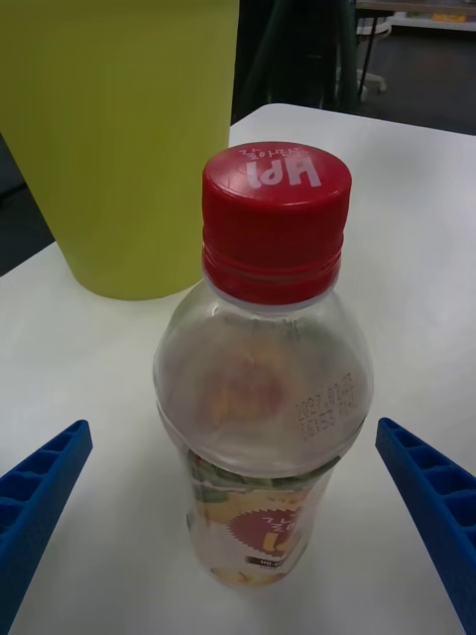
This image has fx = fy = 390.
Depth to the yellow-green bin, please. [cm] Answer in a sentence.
It's about 23.8 cm away.
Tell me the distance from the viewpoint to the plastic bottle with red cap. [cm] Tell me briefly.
Estimated at 9.3 cm.
